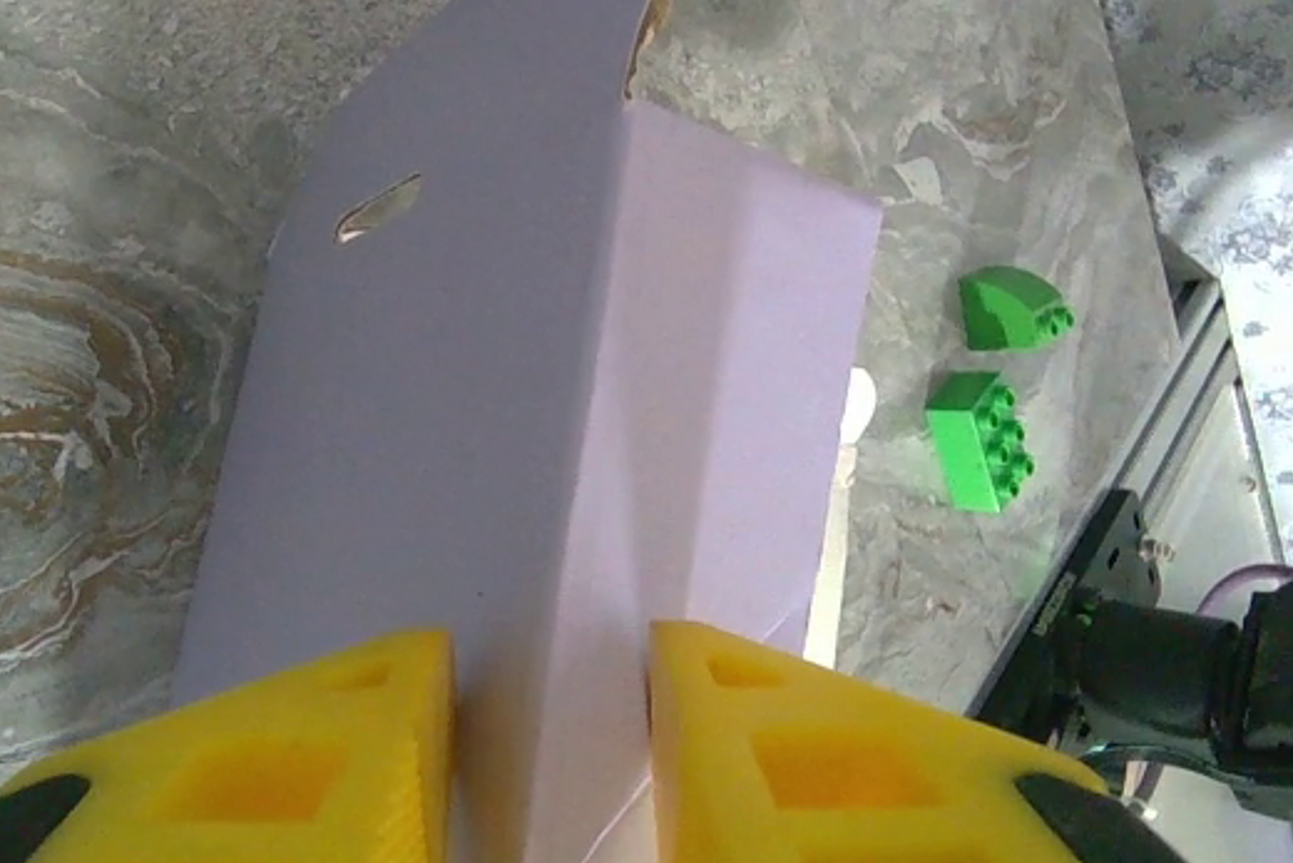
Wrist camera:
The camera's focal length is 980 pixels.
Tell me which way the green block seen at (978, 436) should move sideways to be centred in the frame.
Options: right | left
left
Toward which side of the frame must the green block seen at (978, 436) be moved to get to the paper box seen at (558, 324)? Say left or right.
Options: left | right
left
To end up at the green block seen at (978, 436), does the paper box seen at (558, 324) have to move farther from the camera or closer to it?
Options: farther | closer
farther
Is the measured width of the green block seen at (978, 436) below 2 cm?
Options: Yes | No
No
